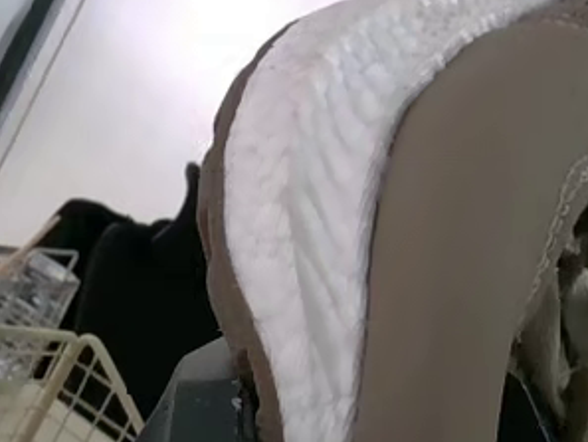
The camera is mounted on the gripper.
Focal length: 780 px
[INFO] sensor-to-sole at pixel (303, 221) distance (inches): 2.7
[INFO] pixel (60, 266) camera depth (inches): 29.9
[INFO] pixel (305, 195) distance from lens (inches): 2.7
[INFO] depth to pixel (466, 44) (inches): 3.3
[INFO] pixel (224, 149) camera range (inches): 2.9
[INFO] camera-to-pixel (228, 288) distance (inches): 2.8
[INFO] dist pixel (305, 195) to the sole at pixel (303, 221) (inches): 0.1
